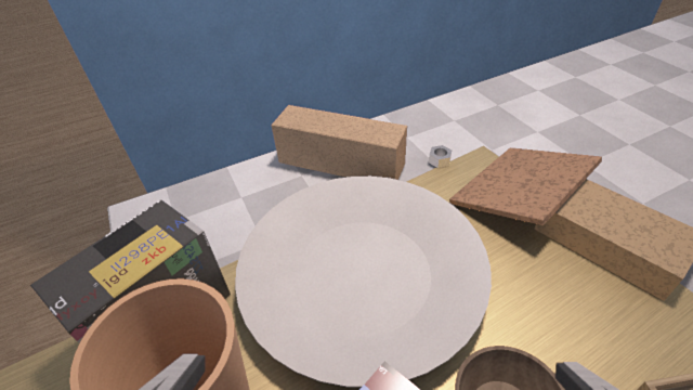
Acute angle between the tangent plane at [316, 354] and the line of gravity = 65 deg
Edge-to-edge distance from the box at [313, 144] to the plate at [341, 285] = 1 cm
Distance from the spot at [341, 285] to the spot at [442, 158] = 16 cm
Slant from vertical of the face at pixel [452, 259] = 65 deg
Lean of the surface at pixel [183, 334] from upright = 6 deg
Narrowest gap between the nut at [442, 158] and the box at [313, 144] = 2 cm
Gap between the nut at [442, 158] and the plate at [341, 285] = 5 cm
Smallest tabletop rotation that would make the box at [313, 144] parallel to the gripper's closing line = 20 deg
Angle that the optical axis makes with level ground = 44 deg
